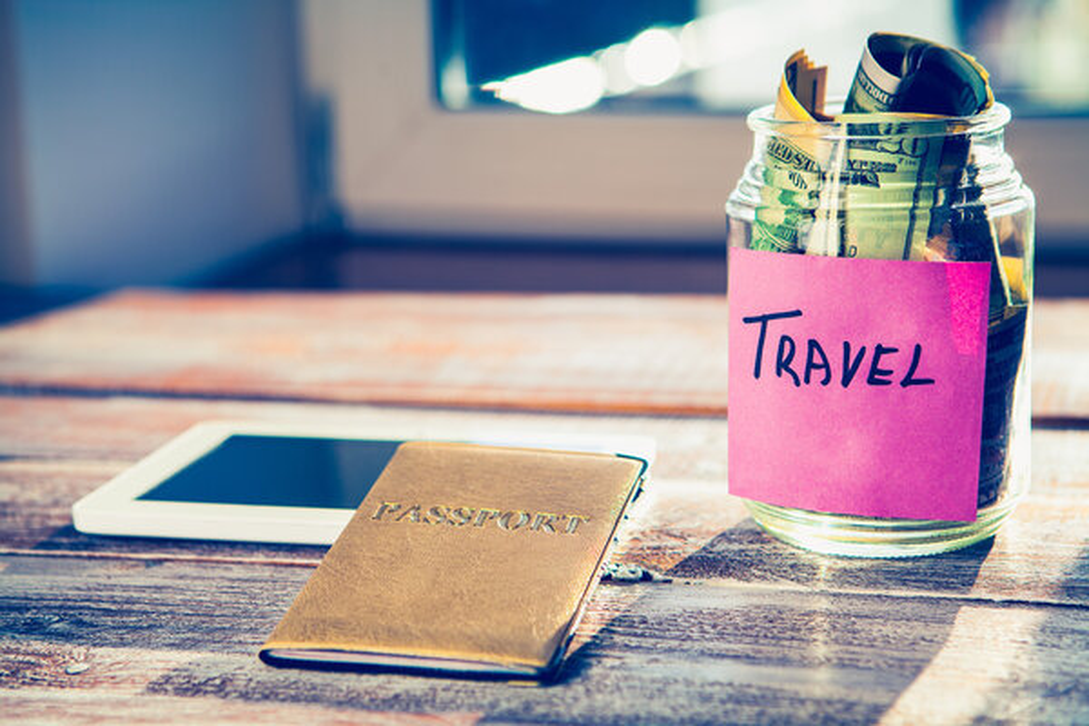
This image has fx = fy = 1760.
From this vantage point, how far off is the glass jar, in inches? A rough figure will do. Digits only. -> 21
If I'm looking through this camera, how far away is the tablet at x=274, y=481, in inches? A rough figure will do. Digits only. -> 25
The brown passport cover: more than 40 inches from the lens or not? True or false? -> false
The glass jar at x=904, y=224 is how far from point x=659, y=505, in inches? A rough figure will do. Digits only. -> 6
What's the distance from my viewpoint to point x=1057, y=411, in inches? A rough figure will do. Digits only. -> 28
Along the viewing direction, how far away is point x=576, y=532, in inches? A rough figure will do. Digits only. -> 22
Checking: how far is point x=554, y=554 from my camera right now, in inches? A rough figure will do. Digits only. -> 21
